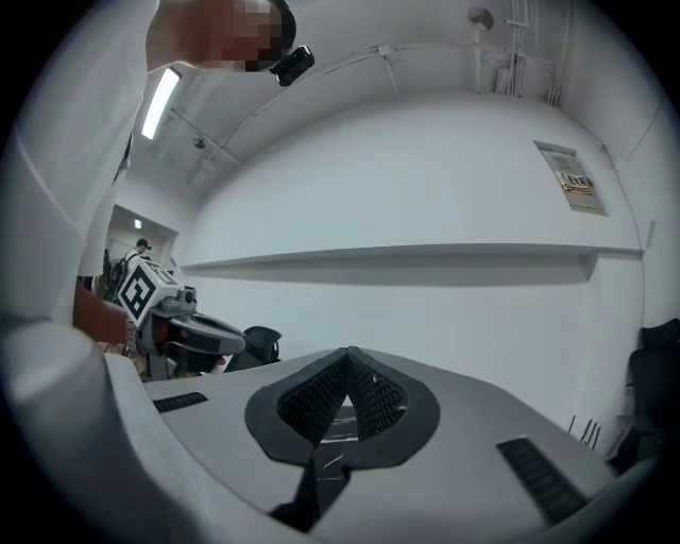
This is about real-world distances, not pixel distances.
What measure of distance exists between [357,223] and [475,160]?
0.787 metres

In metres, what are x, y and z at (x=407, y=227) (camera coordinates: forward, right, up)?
(0.724, 0.295, 0.201)

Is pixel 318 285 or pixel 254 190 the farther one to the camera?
pixel 254 190

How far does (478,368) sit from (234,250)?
1947 millimetres

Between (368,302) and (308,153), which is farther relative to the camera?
(308,153)

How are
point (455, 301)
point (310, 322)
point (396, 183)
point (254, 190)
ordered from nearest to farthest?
point (455, 301), point (396, 183), point (310, 322), point (254, 190)

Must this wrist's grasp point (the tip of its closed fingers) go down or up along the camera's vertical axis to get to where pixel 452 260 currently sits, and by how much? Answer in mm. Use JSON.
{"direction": "up", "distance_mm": 100}

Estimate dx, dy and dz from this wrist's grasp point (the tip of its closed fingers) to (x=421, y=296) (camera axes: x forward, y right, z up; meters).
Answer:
(0.639, 0.382, -0.081)

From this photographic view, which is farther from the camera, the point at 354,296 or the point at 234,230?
the point at 234,230

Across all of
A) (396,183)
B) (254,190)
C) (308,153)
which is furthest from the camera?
(254,190)

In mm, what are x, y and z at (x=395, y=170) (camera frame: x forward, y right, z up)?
(838, 297, 590)

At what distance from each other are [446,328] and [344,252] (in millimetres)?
649

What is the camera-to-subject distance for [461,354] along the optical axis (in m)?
0.595

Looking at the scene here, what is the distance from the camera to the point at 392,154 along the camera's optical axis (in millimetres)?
882

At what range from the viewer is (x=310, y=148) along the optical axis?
1.291 m

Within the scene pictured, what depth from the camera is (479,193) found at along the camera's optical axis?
61.0cm

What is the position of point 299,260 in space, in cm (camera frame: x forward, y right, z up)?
(111.9, -33.2, 6.6)

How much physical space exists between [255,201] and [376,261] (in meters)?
1.358

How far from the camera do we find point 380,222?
788 mm

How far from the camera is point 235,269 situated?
4.881ft

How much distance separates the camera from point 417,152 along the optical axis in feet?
2.670

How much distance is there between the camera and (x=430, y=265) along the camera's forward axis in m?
0.765

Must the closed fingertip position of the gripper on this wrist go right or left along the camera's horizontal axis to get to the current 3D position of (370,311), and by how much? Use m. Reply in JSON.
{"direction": "right", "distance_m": 0.139}

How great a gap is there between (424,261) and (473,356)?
1.712 feet

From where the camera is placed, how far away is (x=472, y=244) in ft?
1.961

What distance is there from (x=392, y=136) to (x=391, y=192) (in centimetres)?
55.4

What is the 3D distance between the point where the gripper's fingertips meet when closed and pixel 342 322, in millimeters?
809
